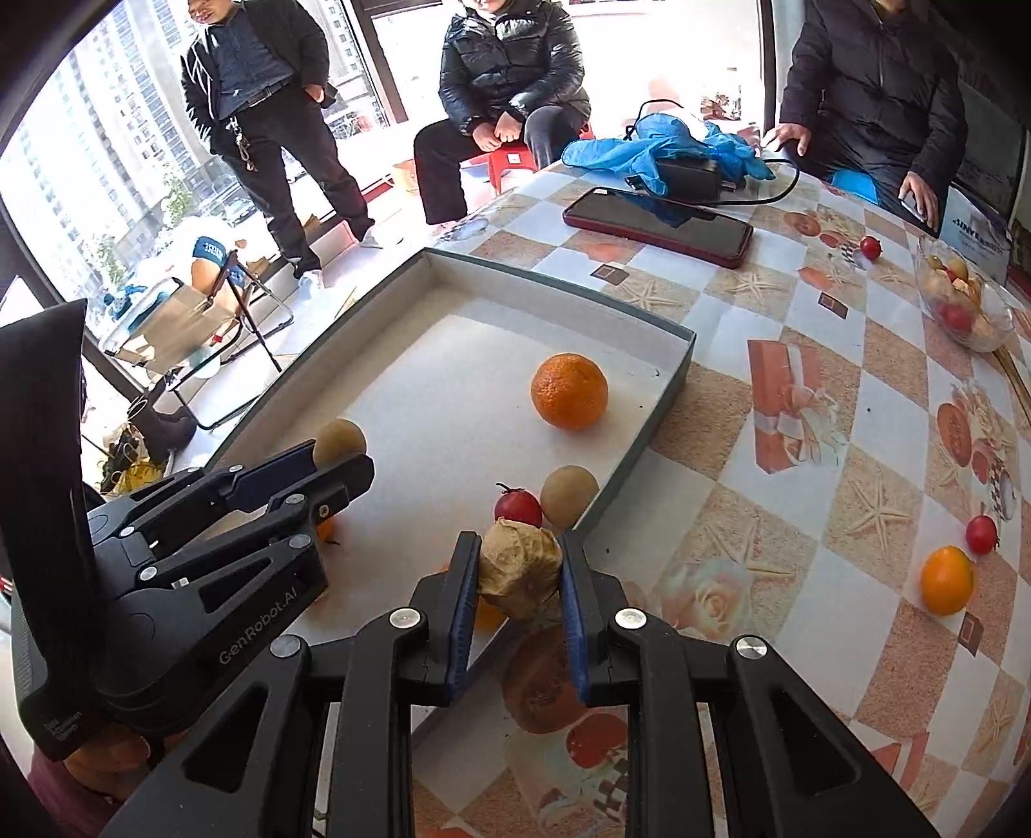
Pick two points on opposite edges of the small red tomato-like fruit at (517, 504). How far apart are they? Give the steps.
Real size ≈ 1.9 cm
Edges: (497, 501), (541, 509)
Size in the image = √((541 − 497)² + (509 − 501)²) = 45 px
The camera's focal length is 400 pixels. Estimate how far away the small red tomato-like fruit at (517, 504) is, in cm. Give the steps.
Distance = focal length × real size / size in the image = 400 × 1.9 / 45 = 16.9 cm
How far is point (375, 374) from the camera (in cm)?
25.1
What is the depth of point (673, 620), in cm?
14.6
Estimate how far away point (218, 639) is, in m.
0.066
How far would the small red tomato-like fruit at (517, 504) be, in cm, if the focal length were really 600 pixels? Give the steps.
Distance = focal length × real size / size in the image = 600 × 1.9 / 45 = 25.3 cm
